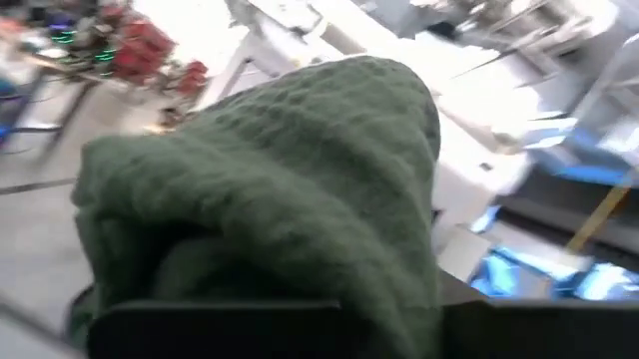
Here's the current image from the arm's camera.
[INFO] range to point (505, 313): 3.4 cm.
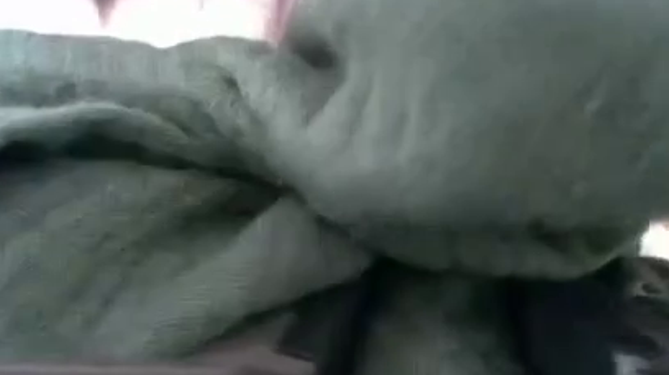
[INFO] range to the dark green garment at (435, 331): 7.9 cm.
